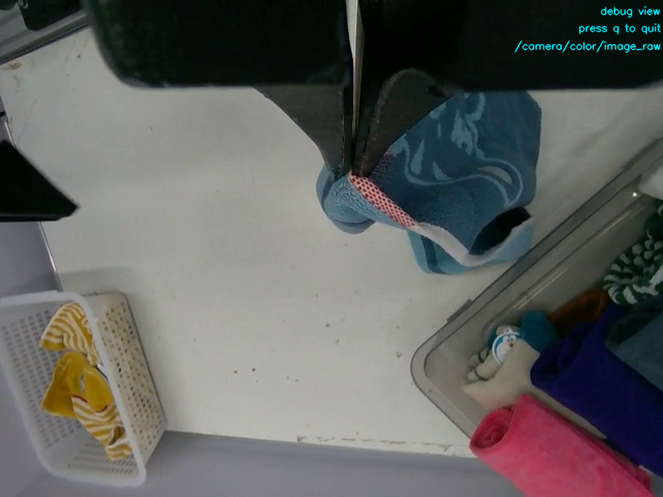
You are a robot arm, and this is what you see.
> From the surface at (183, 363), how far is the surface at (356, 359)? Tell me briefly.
Looks like 319 mm.
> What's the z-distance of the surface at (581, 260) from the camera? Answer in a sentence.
It's roughly 454 mm from the lens.
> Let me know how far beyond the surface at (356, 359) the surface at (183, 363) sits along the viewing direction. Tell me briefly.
118 mm behind.
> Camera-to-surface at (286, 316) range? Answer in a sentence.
The depth is 608 mm.
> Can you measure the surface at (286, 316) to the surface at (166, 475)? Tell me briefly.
~359 mm
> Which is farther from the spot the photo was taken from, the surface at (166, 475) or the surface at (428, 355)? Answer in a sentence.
It's the surface at (166, 475).
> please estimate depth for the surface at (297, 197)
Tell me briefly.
About 554 mm from the camera.
